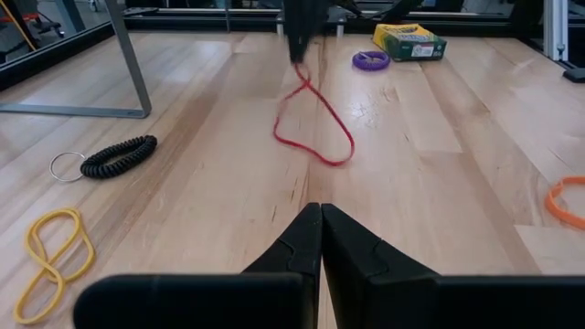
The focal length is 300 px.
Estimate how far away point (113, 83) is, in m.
0.377
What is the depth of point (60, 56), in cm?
43.8
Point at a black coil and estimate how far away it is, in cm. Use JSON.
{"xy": [137, 149], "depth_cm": 24.9}
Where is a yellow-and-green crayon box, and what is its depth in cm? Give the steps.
Location: (409, 42)
Edge pixels: (374, 42), (446, 42)
Size in the image = 446 − 374 = 72 px
True size ≈ 10.8 cm
Distance = focal length × true size / size in the image = 300 × 10.8 / 72 = 45.0 cm
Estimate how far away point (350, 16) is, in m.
0.528
